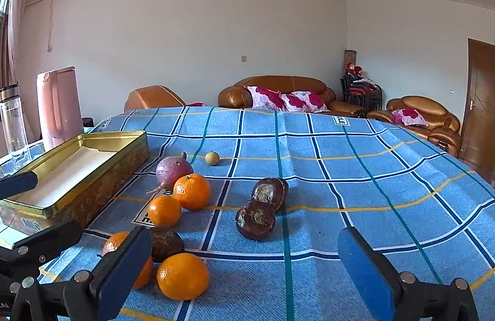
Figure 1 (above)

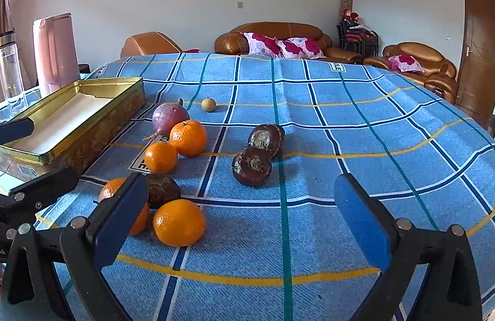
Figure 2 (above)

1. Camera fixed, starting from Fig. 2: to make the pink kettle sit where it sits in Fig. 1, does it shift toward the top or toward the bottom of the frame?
Toward the bottom.
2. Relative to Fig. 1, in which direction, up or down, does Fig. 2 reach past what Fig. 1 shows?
Down.
